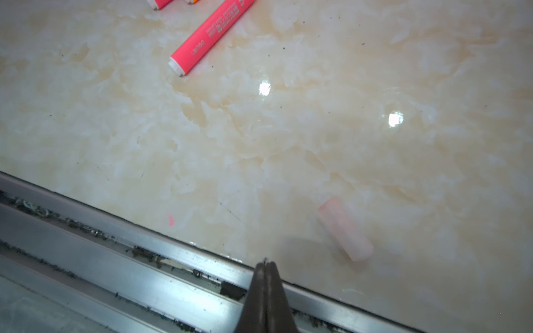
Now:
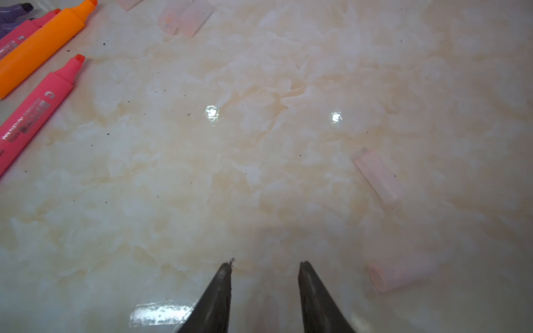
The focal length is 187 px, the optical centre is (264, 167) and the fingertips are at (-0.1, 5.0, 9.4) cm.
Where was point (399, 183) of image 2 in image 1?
out of view
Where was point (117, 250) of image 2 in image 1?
[289, 149]
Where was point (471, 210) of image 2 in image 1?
out of view
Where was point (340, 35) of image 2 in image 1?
out of view
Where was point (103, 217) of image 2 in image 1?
[278, 119]
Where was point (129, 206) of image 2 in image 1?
[302, 115]
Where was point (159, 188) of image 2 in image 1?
[331, 105]
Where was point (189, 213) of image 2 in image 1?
[360, 134]
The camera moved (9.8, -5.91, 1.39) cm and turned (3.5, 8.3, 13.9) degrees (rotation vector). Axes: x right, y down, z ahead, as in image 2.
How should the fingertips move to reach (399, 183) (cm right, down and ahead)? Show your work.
Match in image 1: out of view, so can't triangulate
Depth ≈ 14.1 cm
Right of the camera = (x - centre x) × depth / focal length = (399 - 264) × 14.1 / 187 = 10.2 cm
Down from the camera = (y - centre y) × depth / focal length = (183 - 167) × 14.1 / 187 = 1.2 cm
From the fingertips = (right, down, depth) - fingertips = (10.2, 1.2, 14.1) - (-0.1, 5.0, 9.4) = (10.3, -3.8, 4.7) cm
Would closing now pinch that exact spot? no
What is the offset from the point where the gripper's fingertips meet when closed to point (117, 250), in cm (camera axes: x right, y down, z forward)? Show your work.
Match in image 1: (289, 149)
Lens distortion: small
Without the rotation = (289, 149) rotated by (-3.5, -8.3, -13.9) degrees = (258, 158)
Disparity in x = 258 - 117 = 141 px
Pixels from centre = 258 - 264 = -6 px
Depth = (focal length × move right - pixels from centre × move ahead) / disparity = (187 × 9.8 - (-6) × 1.39) / 141 = (1832.6 - (-8.34)) / 141 = 1840.94 / 141 = 13.1 cm
Right of the camera ≈ -10.4 cm
Down from the camera ≈ 5.4 cm
From the fingertips = (right, down, depth) - fingertips = (-10.4, 5.4, 13.1) - (-0.1, 5.0, 9.4) = (-10.3, 0.4, 3.7) cm
Would closing now pinch that exact spot? no
